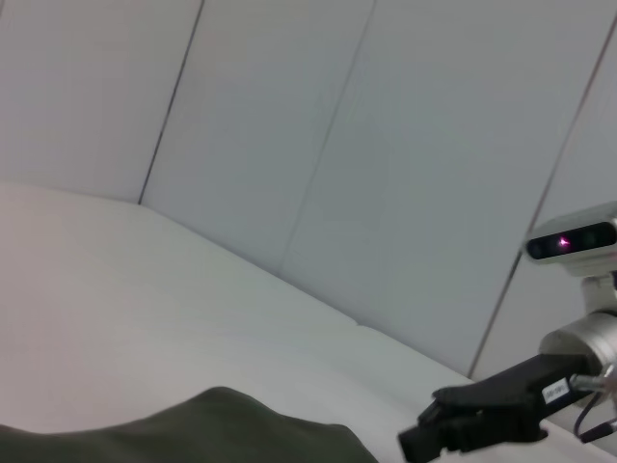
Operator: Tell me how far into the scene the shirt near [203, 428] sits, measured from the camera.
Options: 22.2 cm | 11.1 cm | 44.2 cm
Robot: 44.2 cm
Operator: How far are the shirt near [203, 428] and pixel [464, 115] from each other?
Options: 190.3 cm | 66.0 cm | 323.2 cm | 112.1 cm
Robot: 66.0 cm
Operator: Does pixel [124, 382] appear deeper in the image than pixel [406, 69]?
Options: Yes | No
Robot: No
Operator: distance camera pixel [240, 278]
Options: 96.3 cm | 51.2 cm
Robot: 96.3 cm
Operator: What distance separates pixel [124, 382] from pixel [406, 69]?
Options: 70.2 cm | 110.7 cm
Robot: 70.2 cm
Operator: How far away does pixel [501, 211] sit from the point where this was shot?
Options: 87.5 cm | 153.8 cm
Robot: 87.5 cm
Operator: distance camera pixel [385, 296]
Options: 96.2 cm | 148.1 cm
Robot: 96.2 cm
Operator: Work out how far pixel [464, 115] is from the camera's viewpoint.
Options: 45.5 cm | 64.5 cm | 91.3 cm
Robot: 91.3 cm
